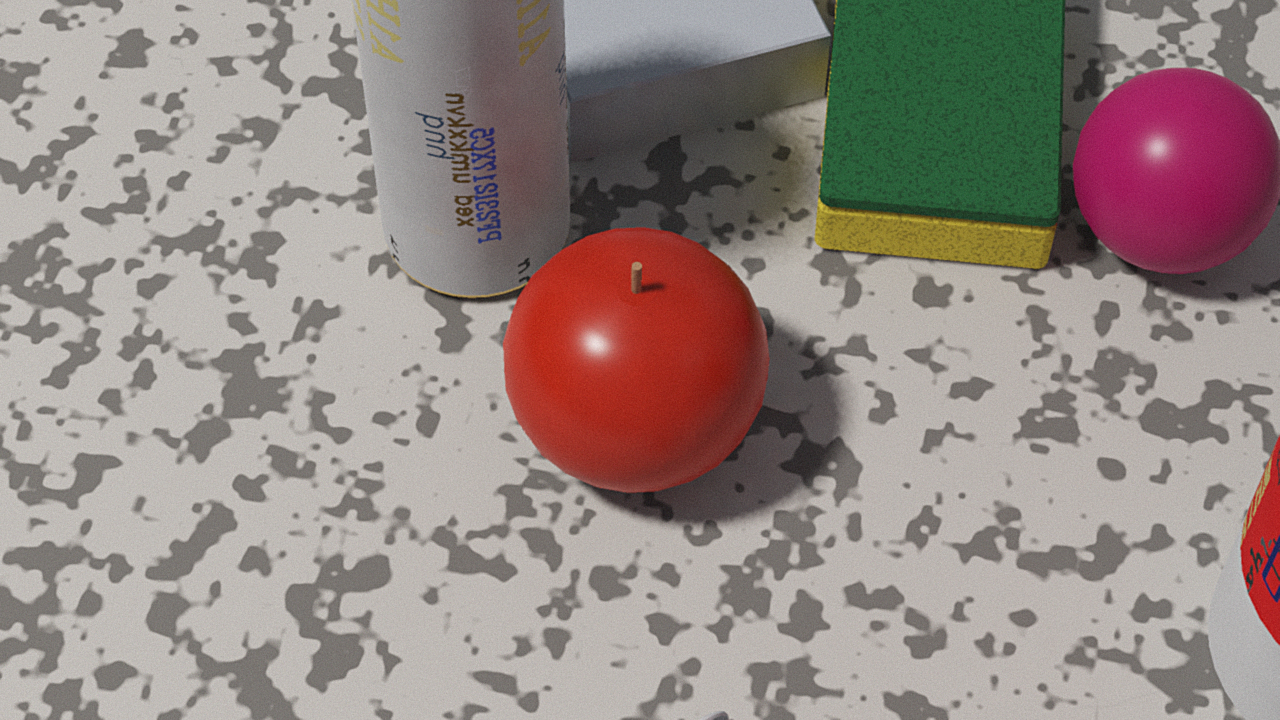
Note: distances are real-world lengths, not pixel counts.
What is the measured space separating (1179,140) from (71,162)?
0.314 meters

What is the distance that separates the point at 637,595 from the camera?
63.7cm

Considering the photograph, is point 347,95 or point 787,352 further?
point 347,95

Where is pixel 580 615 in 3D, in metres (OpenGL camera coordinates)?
(-0.015, -0.066, -0.634)

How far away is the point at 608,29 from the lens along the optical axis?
2.312 ft

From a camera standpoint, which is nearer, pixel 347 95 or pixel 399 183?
pixel 399 183

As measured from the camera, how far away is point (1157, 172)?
0.653 meters

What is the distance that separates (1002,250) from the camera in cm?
68.7

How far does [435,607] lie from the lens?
2.082ft

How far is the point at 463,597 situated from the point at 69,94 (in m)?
0.207

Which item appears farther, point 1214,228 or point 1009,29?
point 1009,29

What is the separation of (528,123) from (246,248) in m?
0.111

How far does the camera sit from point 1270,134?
2.173 ft

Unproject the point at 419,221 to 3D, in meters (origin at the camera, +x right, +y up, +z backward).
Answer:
(-0.059, 0.037, -0.659)

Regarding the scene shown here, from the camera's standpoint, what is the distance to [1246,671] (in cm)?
60.7

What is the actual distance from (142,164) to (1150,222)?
287mm

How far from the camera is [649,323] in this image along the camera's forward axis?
608 millimetres
